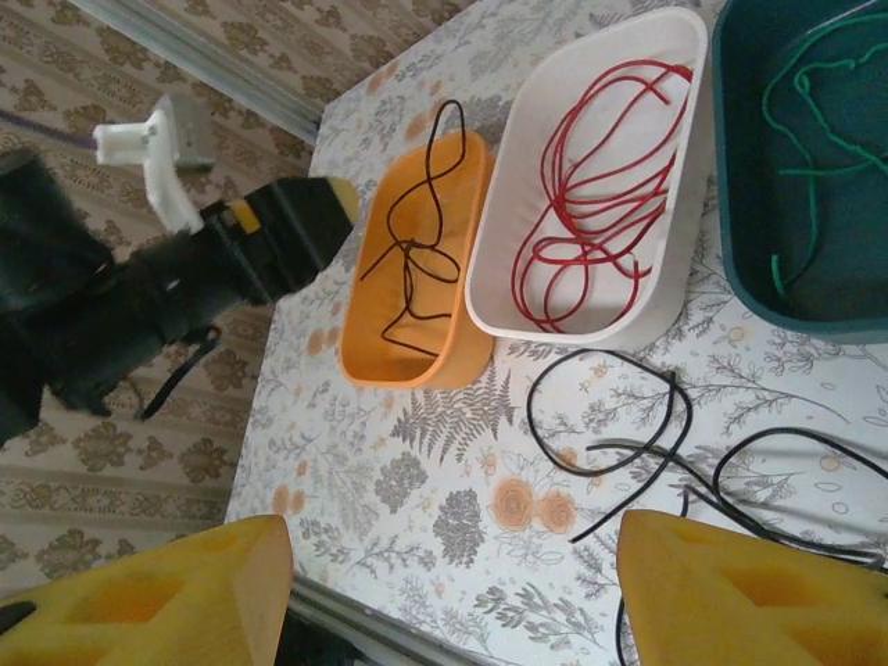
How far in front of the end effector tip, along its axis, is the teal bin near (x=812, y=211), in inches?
9.6 in
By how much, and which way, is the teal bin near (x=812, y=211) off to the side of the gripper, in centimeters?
21.5 cm right
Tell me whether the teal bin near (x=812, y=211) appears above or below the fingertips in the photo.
above
